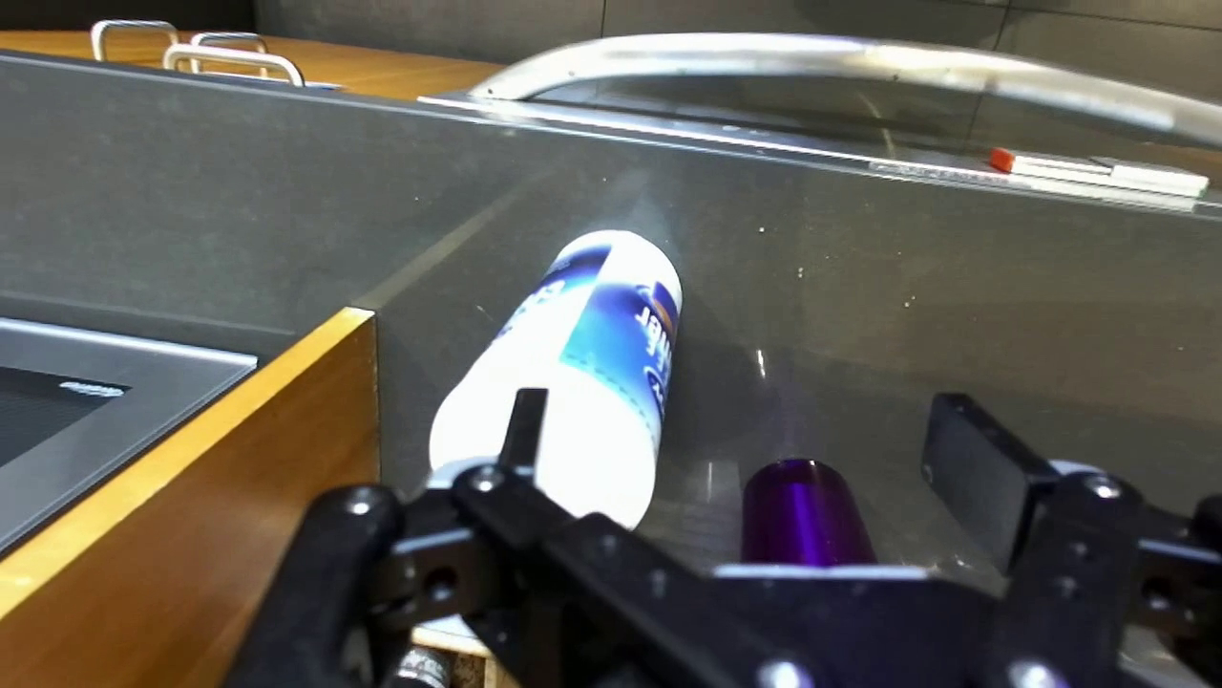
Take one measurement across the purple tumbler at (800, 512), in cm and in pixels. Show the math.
Real span ~ 6.4 cm
Edges: (742, 512), (858, 512)
Span in pixels = 858 - 742 = 116 px
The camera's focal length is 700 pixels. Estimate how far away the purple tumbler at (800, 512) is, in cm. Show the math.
Distance = focal length * real span / span in pixels = 700 * 6.4 / 116 = 38.6 cm
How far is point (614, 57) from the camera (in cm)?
43.2
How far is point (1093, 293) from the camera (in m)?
0.354
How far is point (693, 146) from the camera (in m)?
0.362
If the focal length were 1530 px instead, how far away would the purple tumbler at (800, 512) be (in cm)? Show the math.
Distance = focal length * real span / span in pixels = 1530 * 6.4 / 116 = 84.4 cm
